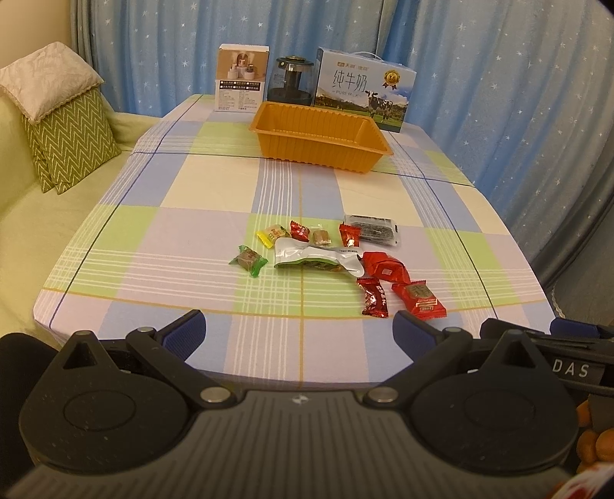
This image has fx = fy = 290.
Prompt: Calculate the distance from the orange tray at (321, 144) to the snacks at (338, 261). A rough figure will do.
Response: Roughly 251 mm.

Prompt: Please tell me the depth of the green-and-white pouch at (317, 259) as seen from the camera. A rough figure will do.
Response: Roughly 345 mm.

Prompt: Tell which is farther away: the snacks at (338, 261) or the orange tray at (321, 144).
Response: The orange tray.

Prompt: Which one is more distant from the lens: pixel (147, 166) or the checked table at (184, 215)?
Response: Pixel (147, 166).

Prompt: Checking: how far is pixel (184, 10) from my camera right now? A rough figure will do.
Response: Roughly 777 mm.

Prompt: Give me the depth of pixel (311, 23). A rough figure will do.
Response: Roughly 801 mm.

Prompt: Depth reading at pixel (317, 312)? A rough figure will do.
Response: Roughly 319 mm.

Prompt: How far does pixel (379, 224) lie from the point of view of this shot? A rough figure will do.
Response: Roughly 414 mm.

